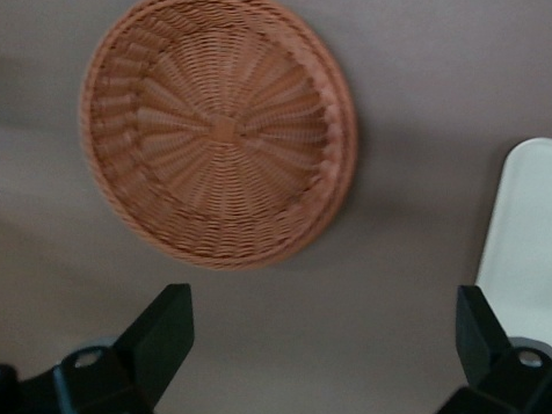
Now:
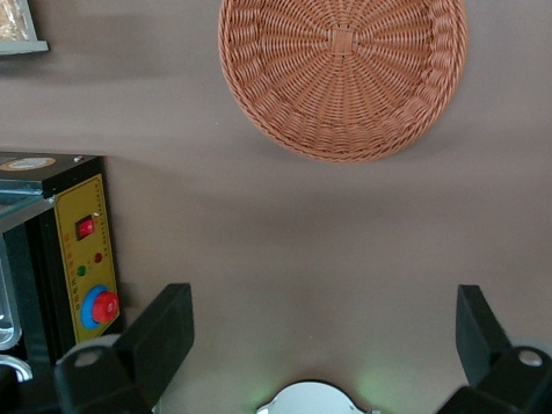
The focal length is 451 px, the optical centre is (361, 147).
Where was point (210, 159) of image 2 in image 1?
[72, 228]
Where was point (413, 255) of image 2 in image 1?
[282, 374]
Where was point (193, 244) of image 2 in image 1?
[42, 316]
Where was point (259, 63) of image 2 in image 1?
[131, 136]
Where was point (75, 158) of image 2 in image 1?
out of view
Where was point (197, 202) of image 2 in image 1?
[52, 272]
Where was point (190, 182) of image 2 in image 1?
[47, 249]
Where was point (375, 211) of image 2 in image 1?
[245, 318]
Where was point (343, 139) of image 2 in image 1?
[211, 238]
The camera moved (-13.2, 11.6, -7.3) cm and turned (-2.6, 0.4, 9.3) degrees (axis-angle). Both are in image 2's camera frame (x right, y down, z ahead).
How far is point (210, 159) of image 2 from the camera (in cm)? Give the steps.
Match in image 1: (72, 228)
Lens distortion: small
With the camera's turn undone = (72, 228) rotated by (2.6, -0.4, -9.3) degrees = (85, 253)
Disparity in x = 85 - 210 = -125 px
Pixels from centre = 85 - 361 = -276 px
Depth = (focal length × move right - pixels from centre × move ahead) / disparity = (451 × (-13.2) - (-276) × (-7.3)) / (-125) = (-5953.2 - 2014.8) / (-125) = -7968 / (-125) = 63.7 cm
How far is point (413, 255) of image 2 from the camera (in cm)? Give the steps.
Match in image 1: (282, 374)
Lens distortion: small
With the camera's turn undone = (282, 374) rotated by (2.6, -0.4, -9.3) degrees = (316, 359)
Disparity in y = 359 - 255 = 104 px
Pixels from centre = 359 - 147 = 212 px
Depth = (focal length × move down - pixels from centre × move ahead) / disparity = (451 × 11.6 - 212 × (-7.3)) / 104 = (5231.6 - (-1547.6)) / 104 = 6779.2 / 104 = 65.2 cm
